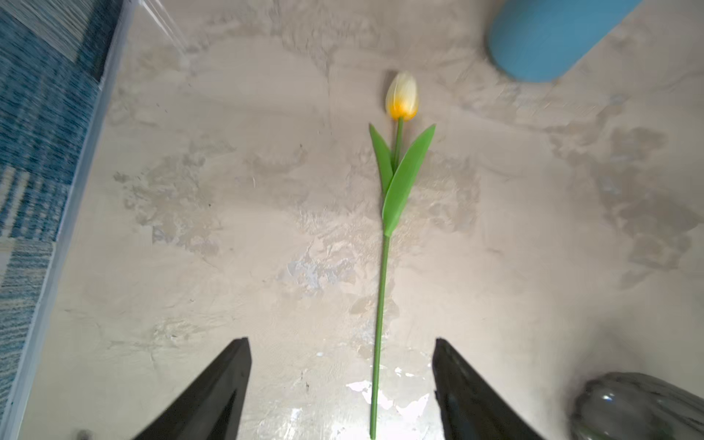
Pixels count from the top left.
Q1. I need the approach-axis distance from the fingertips to the yellow tulip at pixel 402,96. I need it in cm. Answer in a sentence.
A1. The yellow tulip at pixel 402,96 is 22.1 centimetres ahead.

Q2. Where along the depth axis is the blue vase at pixel 543,34, counting from the camera (cm)? Tell me briefly.
A2. Somewhere near 23.3 centimetres.

Q3. Shift the hand to face the blue vase at pixel 543,34: how much over and up or down (cm)? Answer in a sentence.
A3. It needs 19.9 centimetres to the right and 12.5 centimetres up.

Q4. How far is the yellow tulip at pixel 402,96 laterally from where the fingertips are (cm)? Tell me briefly.
A4. Should be 7.1 centimetres to the right.

